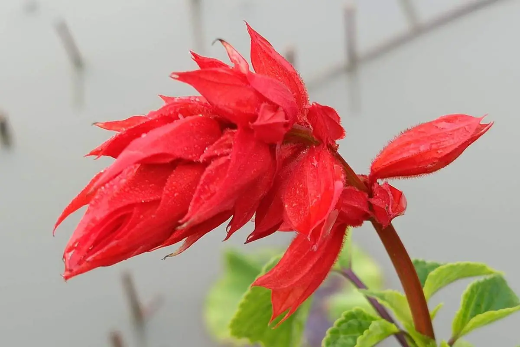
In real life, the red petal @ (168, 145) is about 0.020 meters long.
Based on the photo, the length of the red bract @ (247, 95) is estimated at 0.020 meters.
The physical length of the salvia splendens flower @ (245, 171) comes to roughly 0.066 meters.
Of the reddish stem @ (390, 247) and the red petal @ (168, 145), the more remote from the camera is the reddish stem.
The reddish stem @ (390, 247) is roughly 0.003 meters across.
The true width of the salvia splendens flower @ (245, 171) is 0.046 meters.
